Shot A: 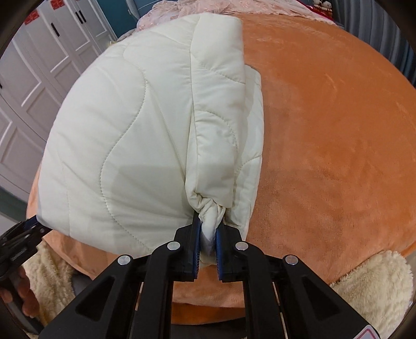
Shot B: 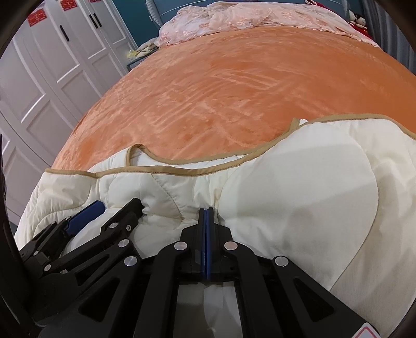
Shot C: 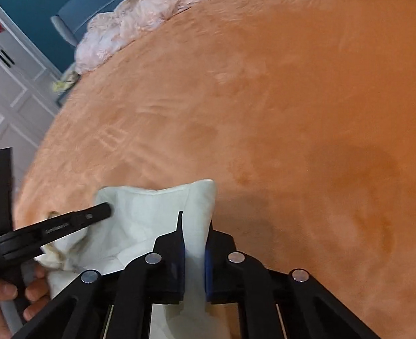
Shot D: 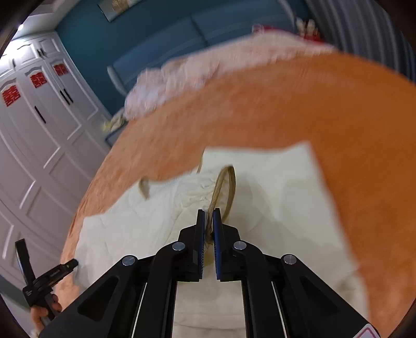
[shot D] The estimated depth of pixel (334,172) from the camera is 19.2cm.
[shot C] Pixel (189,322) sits 8.9cm from the camera.
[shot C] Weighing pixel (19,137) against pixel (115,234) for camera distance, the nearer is pixel (115,234).
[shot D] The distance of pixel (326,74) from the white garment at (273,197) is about 62.4cm.
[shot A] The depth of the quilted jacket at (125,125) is 11.5cm.
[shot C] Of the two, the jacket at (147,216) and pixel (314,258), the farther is the jacket at (147,216).
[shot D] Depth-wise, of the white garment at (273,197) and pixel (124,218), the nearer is the white garment at (273,197).
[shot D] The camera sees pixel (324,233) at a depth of 12.6cm.
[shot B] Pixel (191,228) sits 9.3cm from the camera.
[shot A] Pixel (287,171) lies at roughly 14.8cm from the camera.
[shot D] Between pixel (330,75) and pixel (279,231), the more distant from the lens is pixel (330,75).
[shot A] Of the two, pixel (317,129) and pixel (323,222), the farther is pixel (317,129).
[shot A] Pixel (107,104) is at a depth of 11.6cm.
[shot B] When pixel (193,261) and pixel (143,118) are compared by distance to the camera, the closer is pixel (193,261).
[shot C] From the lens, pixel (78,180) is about 33.0cm away.
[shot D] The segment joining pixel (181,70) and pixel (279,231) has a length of 117.4cm.
